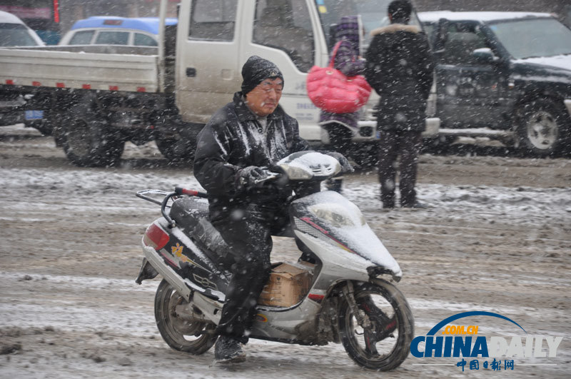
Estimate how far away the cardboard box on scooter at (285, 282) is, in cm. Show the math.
Opposite edges: (264, 286), (310, 286)
True span ≈ 24.8 cm
Span in the image = 310 - 264 = 46 px
Focal length ≈ 1700 px
Distance = focal length * true span / span in the image = 1700 * 24.8 / 46 = 916.5 cm
